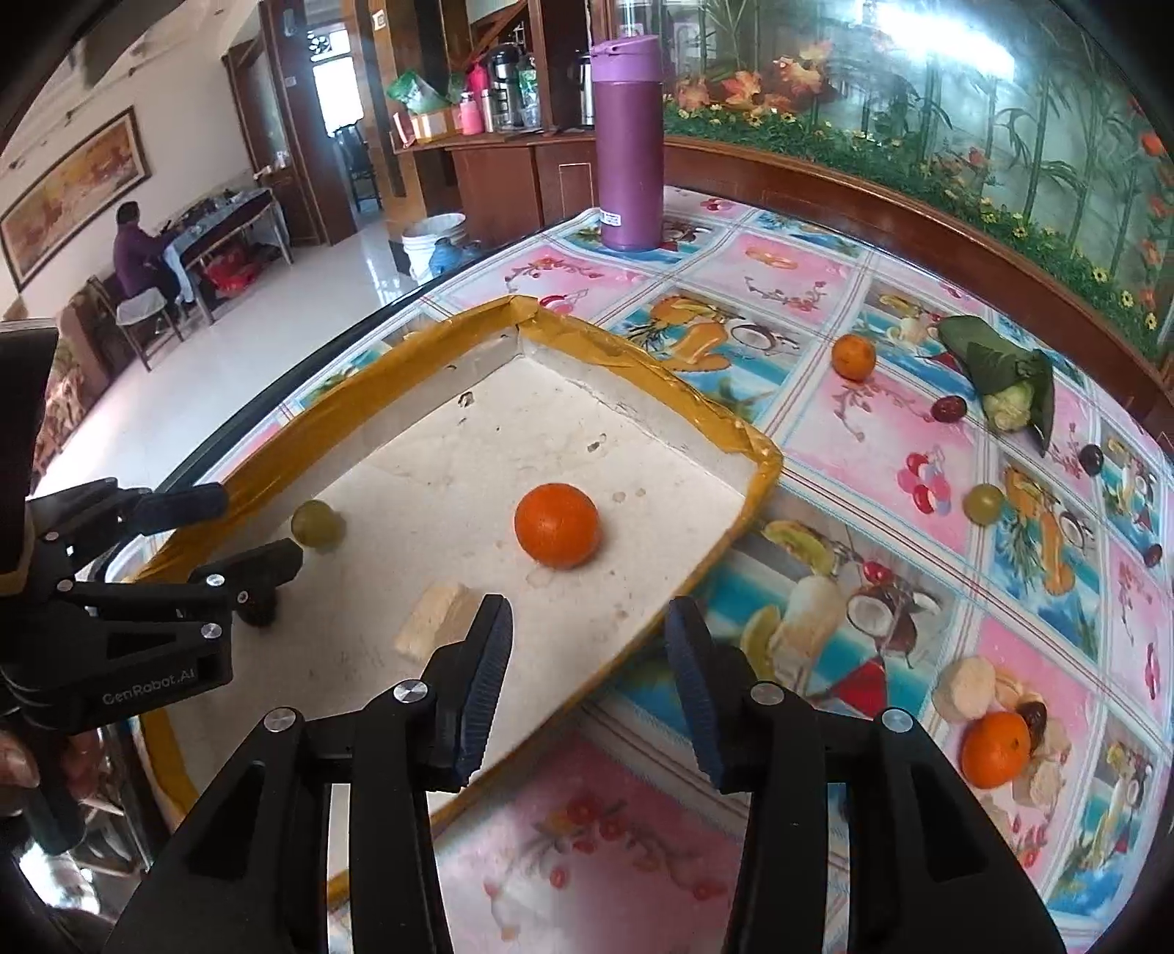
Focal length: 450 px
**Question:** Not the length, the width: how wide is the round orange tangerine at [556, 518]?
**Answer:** Around 3.4 centimetres.

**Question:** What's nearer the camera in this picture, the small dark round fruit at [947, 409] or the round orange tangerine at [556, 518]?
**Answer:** The round orange tangerine.

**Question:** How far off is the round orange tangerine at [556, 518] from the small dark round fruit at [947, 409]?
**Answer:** Around 26.6 centimetres.

